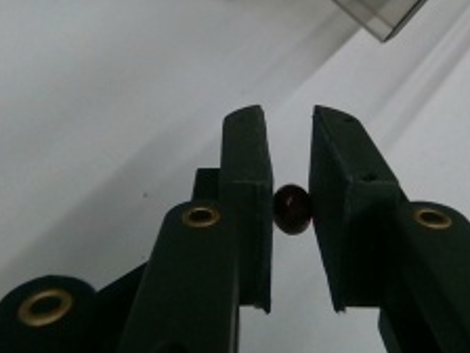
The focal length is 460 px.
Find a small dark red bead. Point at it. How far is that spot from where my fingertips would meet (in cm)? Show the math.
Where the fingertips would meet: at (286, 145), depth ~ 11.4 cm
Small dark red bead: at (290, 209), depth ~ 9.7 cm
Ahead = object depth - fingertip depth = 9.7 - 11.4 = -1.7 cm
Right of the fingertips ~ 0.0 cm
Down from the fingertips ~ 1.2 cm
Straight-line distance = sqrt(ahead**2 + right**2 + down**2) = sqrt((-1.7)**2 + 0.0**2 + 1.2**2) = 2.1 cm
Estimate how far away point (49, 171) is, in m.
0.15
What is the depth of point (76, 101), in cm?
15.7
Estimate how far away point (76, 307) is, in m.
0.06
